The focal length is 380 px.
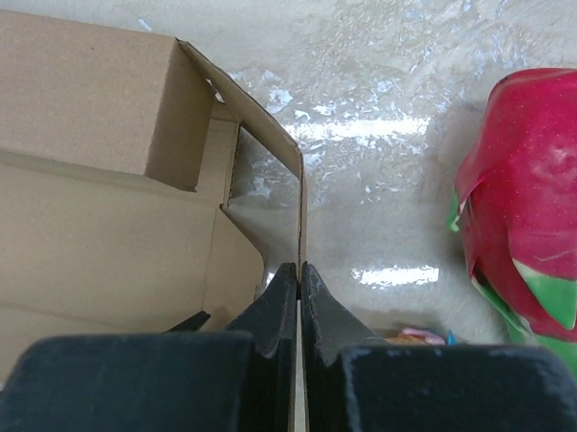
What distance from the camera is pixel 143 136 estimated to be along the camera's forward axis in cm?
13.3

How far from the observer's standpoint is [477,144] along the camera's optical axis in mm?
174

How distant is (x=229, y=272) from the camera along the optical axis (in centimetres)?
23.8

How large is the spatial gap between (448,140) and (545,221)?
0.09m

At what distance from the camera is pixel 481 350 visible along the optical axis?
0.03m

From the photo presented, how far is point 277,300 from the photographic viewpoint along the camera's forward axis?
0.10 metres

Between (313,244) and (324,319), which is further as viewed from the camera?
(313,244)

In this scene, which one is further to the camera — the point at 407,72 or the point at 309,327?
the point at 407,72

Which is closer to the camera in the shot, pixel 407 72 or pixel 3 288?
pixel 407 72

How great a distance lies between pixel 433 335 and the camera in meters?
0.22

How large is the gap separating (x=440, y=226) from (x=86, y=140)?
187 mm

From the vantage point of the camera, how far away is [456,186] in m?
0.18

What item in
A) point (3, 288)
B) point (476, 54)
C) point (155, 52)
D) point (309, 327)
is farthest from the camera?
point (3, 288)

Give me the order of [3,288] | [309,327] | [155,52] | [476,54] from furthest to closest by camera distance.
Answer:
[3,288] → [476,54] → [155,52] → [309,327]

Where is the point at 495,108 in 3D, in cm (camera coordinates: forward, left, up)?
(16.6, -9.3, 4.8)

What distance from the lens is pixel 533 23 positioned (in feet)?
0.68

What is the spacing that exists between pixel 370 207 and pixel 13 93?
0.17 meters

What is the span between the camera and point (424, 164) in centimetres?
21.9

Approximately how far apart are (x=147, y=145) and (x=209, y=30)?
118 mm

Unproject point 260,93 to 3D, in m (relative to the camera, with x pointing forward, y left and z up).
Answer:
(0.221, 0.016, 0.071)

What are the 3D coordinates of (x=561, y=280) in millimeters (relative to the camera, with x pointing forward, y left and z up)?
(139, -105, -25)

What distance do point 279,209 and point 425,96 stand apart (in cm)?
10.7
